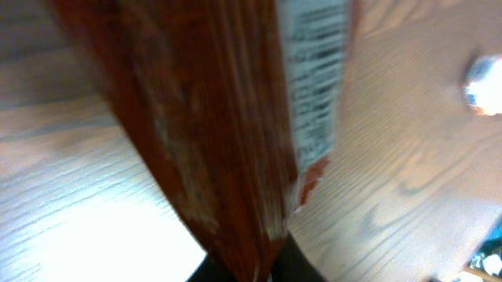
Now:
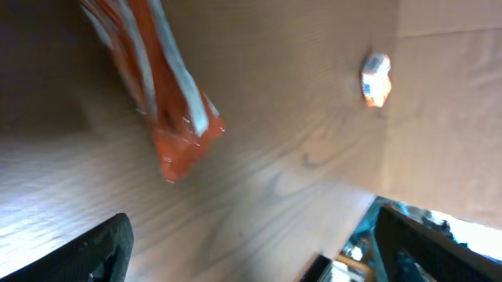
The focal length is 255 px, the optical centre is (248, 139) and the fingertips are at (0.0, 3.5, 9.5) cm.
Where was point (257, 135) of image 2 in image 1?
[349, 178]
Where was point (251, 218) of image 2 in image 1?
[351, 250]
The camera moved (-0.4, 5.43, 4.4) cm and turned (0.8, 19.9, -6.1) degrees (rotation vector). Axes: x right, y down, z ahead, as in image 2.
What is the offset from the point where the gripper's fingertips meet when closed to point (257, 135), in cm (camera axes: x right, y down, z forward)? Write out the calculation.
Same point in image 1: (349, 178)
Lens distortion: small
Corrected for the turn = (349, 178) rotated by (-0.8, -19.9, 6.1) degrees = (251, 184)
Parallax in y = 184 - 135 = 49 px
Pixels from centre = 184 - 139 = 45 px
Depth = (focal length · move down - pixels from centre · move ahead) / parallax = (255 · 5.43 - 45 · 4.4) / 49 = (1384.65 - 198) / 49 = 1186.65 / 49 = 24.2 cm
Right of the camera = (x - centre x) · depth / focal length = (257 - 248) · 24.2 / 255 = 0.9 cm
Down from the camera = (y - centre y) · depth / focal length = (135 - 139) · 24.2 / 255 = -0.4 cm
Offset = (right, down, depth) - fingertips = (0.9, -0.4, 24.2) - (0.0, 3.5, 9.5) = (0.9, -3.9, 14.7) cm
Between the fingers? no
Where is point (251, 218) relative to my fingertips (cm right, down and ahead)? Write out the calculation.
Same point in image 1: (351, 250)
Lens distortion: small
Corrected for the turn = (351, 250) rotated by (-0.8, -19.9, 6.1) degrees = (246, 252)
Parallax in y = 252 - 218 = 34 px
Pixels from centre = 252 - 139 = 113 px
Depth = (focal length · move down - pixels from centre · move ahead) / parallax = (255 · 5.43 - 113 · 4.4) / 34 = (1384.65 - 497.2) / 34 = 887.45 / 34 = 26.1 cm
Right of the camera = (x - centre x) · depth / focal length = (251 - 248) · 26.1 / 255 = 0.3 cm
Down from the camera = (y - centre y) · depth / focal length = (218 - 139) · 26.1 / 255 = 8.1 cm
Offset = (right, down, depth) - fingertips = (0.3, 8.1, 26.1) - (0.0, 3.5, 9.5) = (0.3, 4.6, 16.6) cm
Between the fingers? no
